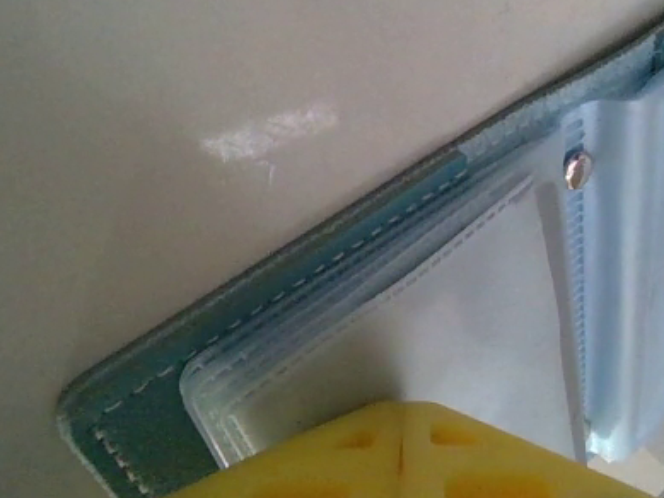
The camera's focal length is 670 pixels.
Input: Give me the direct distance from the round snap stud at (576, 169) to point (94, 188). Measure in cm.
Output: 7.2
Input: does point (545, 178) sit further than 20 centimetres away from the lens
(yes/no)
Output: No
Input: From where this photo was taken, how far away is the round snap stud at (576, 169)? Measure in cm.
Output: 10.3
Input: I want to know how far point (16, 374) is from point (395, 270). Measure in cm.
Output: 4.2
Input: Measure the straight-line distance from point (291, 164) to point (545, 178). Measure in cm.
Output: 4.2
Input: So how far away from us is point (200, 41) in this picture? Measure in cm.
Output: 6.3
Input: Give me the range from the camera to point (291, 164). Measure in cm.
Output: 7.6
Input: Give me the range from the camera to point (436, 46). Measure in cm.
Output: 8.1
